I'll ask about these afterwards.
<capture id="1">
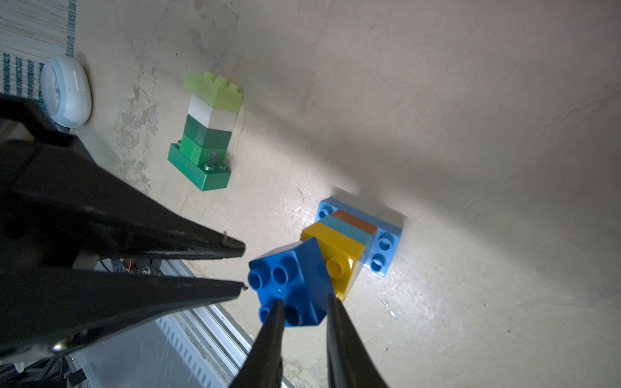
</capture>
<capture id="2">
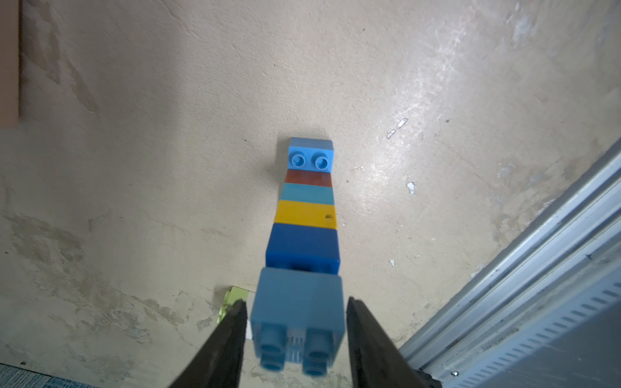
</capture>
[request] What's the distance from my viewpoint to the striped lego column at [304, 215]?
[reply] 11 cm
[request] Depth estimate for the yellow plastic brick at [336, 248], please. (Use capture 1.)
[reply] 11 cm
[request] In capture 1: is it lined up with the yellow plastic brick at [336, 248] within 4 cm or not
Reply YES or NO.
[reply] YES
